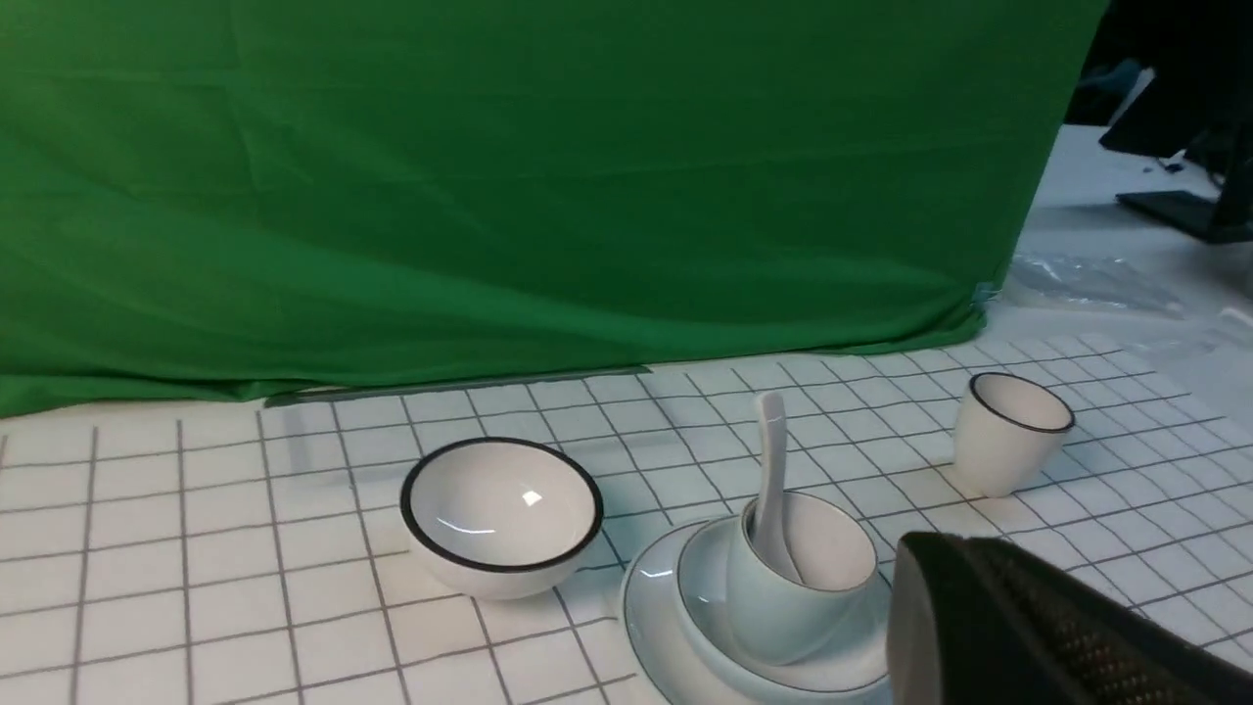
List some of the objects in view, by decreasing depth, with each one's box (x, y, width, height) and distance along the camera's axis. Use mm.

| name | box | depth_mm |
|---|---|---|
| clear plastic bag | [1002, 253, 184, 66] | 1089 |
| white cup with black rim | [954, 372, 121, 125] | 632 |
| green cloth | [0, 0, 1103, 415] | 546 |
| white bowl with black rim | [399, 438, 204, 161] | 521 |
| white spoon | [751, 392, 51, 191] | 477 |
| light gray cup | [726, 492, 151, 173] | 450 |

